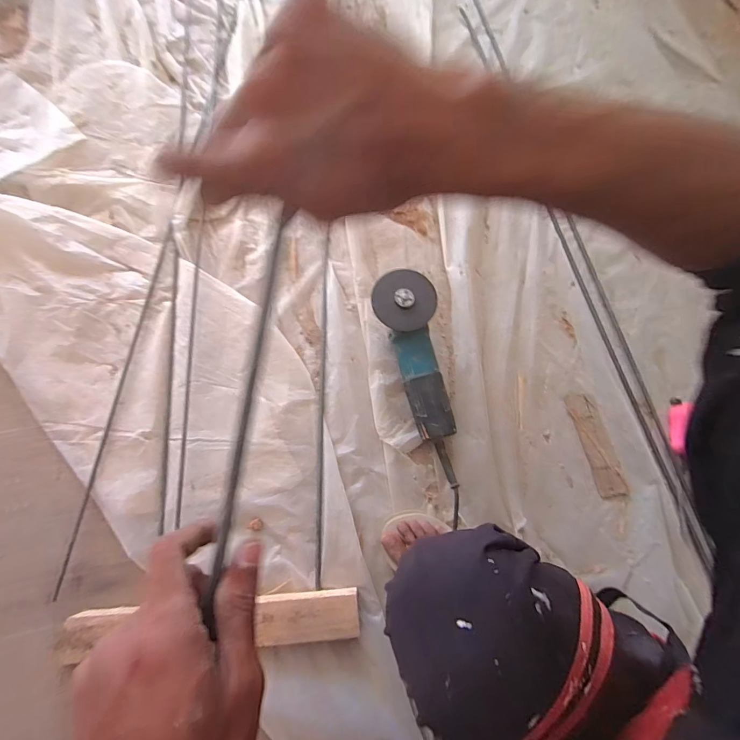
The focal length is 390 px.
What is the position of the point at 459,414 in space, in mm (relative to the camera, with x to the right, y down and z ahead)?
(146, 72, 633)

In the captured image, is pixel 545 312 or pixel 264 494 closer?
pixel 264 494

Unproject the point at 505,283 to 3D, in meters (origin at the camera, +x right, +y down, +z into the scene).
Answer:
(0.247, -0.158, 0.711)

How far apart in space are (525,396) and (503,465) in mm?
125

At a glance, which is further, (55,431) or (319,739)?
(55,431)

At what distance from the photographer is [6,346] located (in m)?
0.642

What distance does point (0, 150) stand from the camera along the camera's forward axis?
0.746m

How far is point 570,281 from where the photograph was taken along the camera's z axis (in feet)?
2.332

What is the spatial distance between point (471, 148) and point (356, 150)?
0.050 metres

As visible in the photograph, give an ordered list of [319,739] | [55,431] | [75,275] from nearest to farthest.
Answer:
[319,739]
[55,431]
[75,275]

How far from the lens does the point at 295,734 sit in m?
0.501

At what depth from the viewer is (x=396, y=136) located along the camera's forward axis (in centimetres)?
15.0

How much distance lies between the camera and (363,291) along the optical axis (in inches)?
27.35

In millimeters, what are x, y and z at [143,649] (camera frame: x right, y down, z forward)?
(-87, 107, 149)

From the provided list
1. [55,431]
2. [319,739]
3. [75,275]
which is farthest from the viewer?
[75,275]

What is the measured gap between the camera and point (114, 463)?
59.9 cm

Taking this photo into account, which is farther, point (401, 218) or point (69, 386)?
point (401, 218)

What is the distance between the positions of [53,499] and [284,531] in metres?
0.367

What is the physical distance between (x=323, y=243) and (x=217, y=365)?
29.3 cm

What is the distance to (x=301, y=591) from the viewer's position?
560mm

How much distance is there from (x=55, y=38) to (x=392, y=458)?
1.166 m

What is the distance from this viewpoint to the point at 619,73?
2.834 feet

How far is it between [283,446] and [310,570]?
18.6cm
